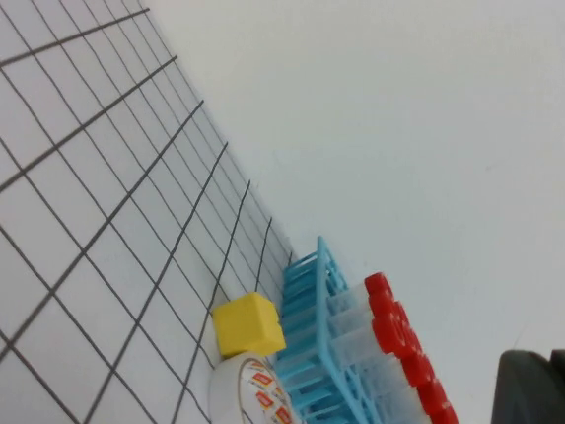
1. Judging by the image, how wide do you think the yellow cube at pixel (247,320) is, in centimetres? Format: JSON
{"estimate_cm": 4.7}
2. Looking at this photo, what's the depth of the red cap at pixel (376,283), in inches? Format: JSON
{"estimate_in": 20.7}
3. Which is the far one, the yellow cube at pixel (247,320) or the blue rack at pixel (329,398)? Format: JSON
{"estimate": "blue rack"}
